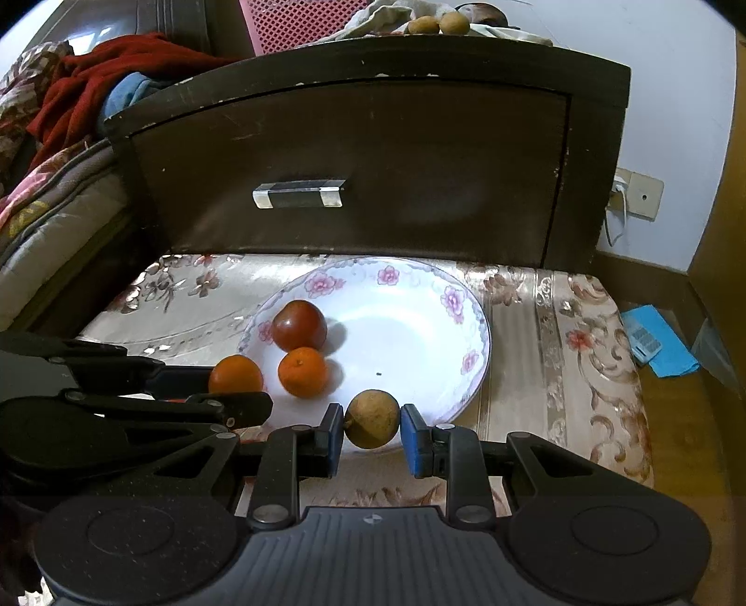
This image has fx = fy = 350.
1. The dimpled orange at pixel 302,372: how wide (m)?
About 0.035 m, judging by the image.
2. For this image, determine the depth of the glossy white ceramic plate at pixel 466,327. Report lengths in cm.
Maybe 24.0 cm.
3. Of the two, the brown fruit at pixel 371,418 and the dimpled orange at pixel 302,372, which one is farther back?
The dimpled orange, it's more distant.
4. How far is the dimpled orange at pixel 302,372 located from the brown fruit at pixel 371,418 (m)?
I get 0.103 m.
